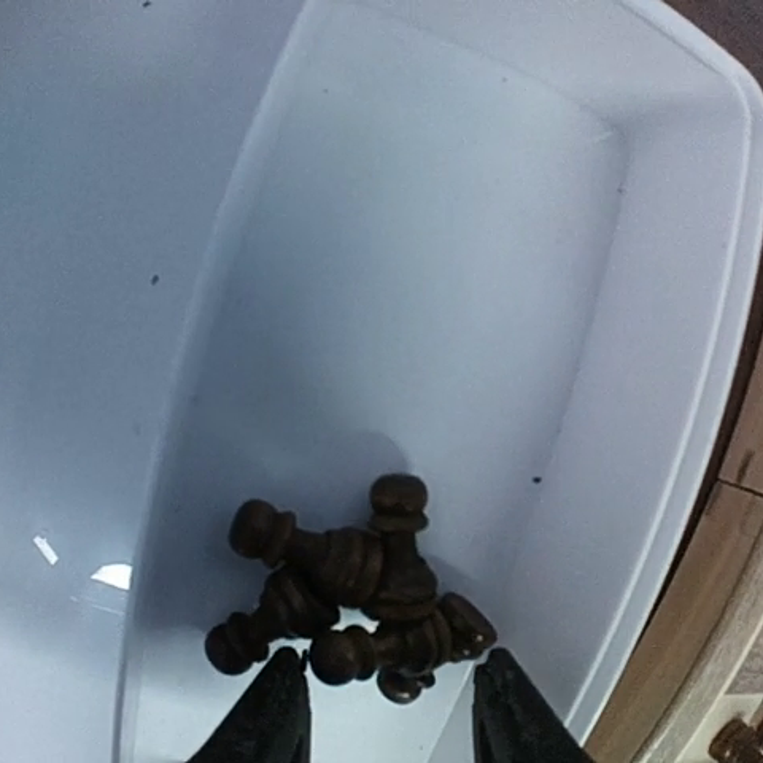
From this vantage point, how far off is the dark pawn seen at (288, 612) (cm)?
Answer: Approximately 9.3 centimetres
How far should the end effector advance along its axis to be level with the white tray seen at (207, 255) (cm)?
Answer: Approximately 3.1 centimetres
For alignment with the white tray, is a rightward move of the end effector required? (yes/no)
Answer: No
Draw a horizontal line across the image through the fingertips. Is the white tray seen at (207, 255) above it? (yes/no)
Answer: Yes
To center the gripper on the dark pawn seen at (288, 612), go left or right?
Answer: Left
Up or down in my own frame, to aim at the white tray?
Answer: Up
